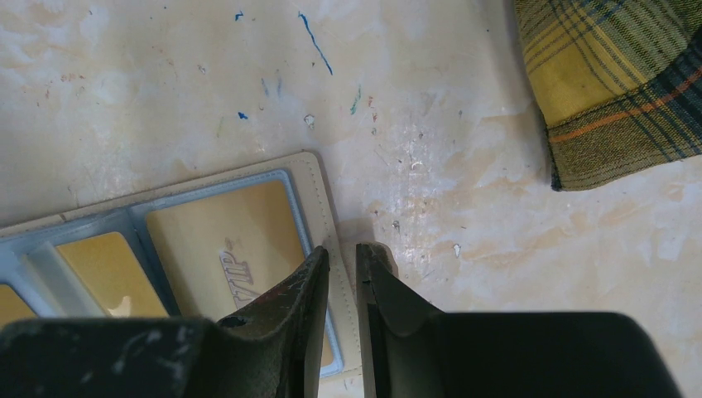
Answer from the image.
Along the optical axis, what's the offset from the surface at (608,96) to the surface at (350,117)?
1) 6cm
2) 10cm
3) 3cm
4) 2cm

3) 3cm

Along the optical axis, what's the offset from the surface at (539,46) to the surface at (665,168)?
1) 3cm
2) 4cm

2) 4cm

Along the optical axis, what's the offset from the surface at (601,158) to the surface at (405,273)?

4cm

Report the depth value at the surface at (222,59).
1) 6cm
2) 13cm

2) 13cm

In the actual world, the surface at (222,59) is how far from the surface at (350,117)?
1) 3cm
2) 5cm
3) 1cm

2) 5cm

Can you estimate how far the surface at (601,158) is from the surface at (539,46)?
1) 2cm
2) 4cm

2) 4cm

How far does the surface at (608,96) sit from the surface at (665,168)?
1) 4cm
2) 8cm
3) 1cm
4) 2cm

2) 8cm

